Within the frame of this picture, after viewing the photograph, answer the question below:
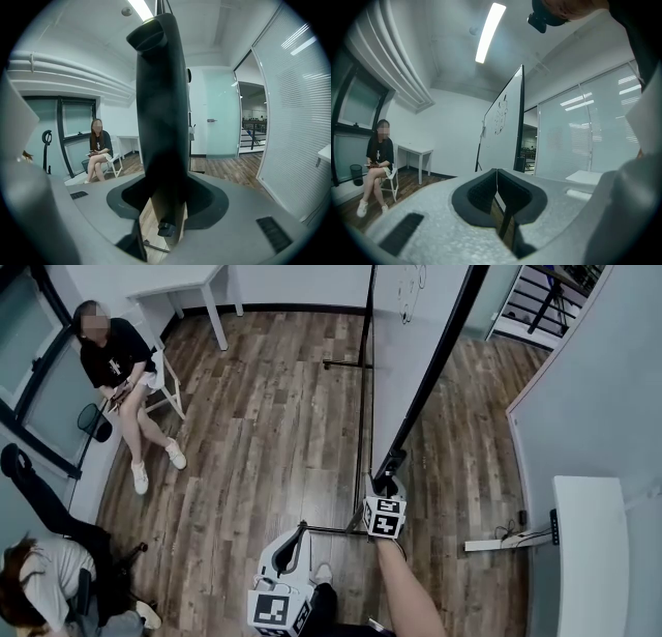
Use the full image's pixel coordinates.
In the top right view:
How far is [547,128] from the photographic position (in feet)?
5.34

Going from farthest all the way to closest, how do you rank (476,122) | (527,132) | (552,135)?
1. (527,132)
2. (476,122)
3. (552,135)

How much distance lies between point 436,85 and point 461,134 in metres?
1.89

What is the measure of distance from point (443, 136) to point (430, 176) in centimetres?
120.4

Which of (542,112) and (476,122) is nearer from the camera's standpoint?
(542,112)

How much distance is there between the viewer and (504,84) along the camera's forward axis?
9.310 feet

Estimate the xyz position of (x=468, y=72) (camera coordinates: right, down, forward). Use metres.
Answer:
(-0.966, -2.084, 2.270)

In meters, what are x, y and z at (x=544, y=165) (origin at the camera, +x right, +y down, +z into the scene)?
(1.055, 0.757, 1.486)

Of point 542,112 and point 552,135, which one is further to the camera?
point 542,112

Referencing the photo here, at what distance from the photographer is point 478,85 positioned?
251.9cm

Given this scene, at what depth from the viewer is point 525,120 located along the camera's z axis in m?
2.87

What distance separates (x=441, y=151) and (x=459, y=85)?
2119 mm

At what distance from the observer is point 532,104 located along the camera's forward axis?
2.26 meters

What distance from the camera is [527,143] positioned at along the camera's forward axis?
2.91 meters

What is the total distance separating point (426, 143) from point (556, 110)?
3.41m

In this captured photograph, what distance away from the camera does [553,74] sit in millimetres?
1568

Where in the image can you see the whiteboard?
(504, 129)

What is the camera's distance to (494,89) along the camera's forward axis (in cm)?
272.7
